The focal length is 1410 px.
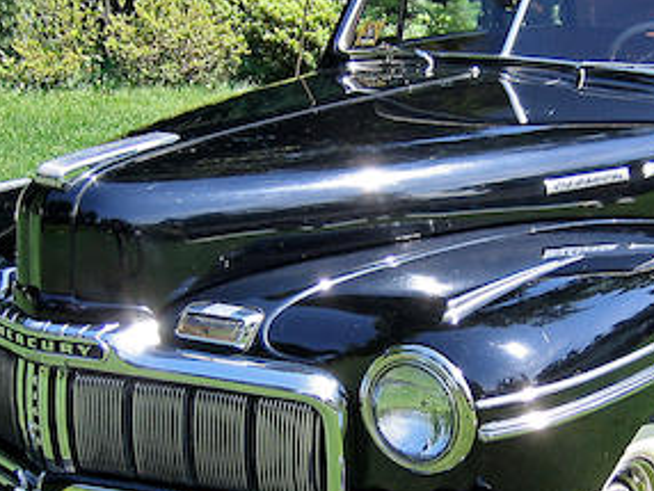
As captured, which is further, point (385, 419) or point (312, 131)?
point (312, 131)

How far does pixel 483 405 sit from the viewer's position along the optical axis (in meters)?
2.66

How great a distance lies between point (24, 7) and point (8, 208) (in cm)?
1013

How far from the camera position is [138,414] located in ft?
9.62

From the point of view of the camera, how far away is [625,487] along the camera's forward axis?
3.18 m

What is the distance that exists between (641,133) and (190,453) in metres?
1.52

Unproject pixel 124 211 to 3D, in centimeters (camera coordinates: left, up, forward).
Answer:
(44, 7, 312)

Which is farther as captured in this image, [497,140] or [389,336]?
[497,140]

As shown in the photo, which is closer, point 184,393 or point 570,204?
point 184,393

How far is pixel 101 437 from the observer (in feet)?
9.78

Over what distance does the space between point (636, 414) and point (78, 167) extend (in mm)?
1361

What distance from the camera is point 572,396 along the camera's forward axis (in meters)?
2.78

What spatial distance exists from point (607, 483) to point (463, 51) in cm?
179

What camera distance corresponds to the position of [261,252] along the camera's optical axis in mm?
3179

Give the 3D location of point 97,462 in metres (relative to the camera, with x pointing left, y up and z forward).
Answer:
(0.48, -0.46, 3.01)

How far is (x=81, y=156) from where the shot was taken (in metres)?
3.33

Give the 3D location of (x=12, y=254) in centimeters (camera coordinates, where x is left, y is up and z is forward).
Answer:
(76, -2, 351)

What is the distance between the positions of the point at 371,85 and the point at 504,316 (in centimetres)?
150

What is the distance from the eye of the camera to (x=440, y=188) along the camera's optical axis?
335 centimetres

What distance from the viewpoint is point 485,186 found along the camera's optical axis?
134 inches

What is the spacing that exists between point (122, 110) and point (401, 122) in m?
7.20
